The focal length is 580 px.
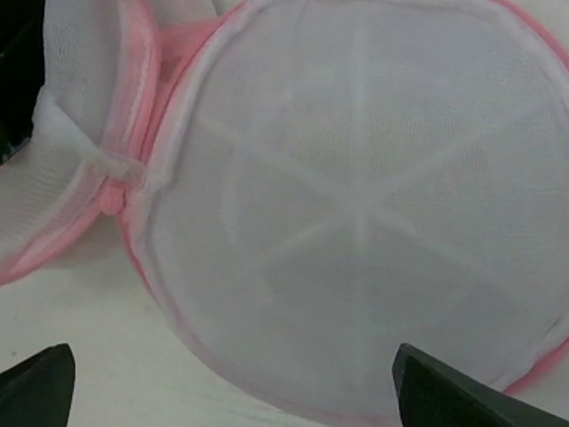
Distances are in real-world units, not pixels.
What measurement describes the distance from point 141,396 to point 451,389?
0.642 ft

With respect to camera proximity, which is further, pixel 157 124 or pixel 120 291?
pixel 120 291

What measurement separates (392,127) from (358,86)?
0.017 metres

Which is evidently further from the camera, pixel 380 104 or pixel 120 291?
pixel 120 291

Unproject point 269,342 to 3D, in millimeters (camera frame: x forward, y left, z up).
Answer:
(197, 5, -44)

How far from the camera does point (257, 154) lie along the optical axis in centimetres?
19.5

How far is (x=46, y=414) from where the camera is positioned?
121mm

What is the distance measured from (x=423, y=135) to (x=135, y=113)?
9.2cm

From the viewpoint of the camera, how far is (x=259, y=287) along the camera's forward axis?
0.198 m

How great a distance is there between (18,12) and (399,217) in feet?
0.451

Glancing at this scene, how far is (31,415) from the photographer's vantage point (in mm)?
112

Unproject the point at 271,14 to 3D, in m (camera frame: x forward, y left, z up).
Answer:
(0.192, 0.005, 0.063)

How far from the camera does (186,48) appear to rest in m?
0.200

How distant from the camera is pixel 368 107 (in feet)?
0.618

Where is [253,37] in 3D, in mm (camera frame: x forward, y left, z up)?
(193, 10, 56)

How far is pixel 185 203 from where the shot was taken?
0.201m

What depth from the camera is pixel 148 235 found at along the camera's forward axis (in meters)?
0.205

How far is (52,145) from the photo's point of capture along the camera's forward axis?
0.178 meters

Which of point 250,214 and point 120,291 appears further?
point 120,291

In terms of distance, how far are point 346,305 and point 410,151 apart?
0.172ft

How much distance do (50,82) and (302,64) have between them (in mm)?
78
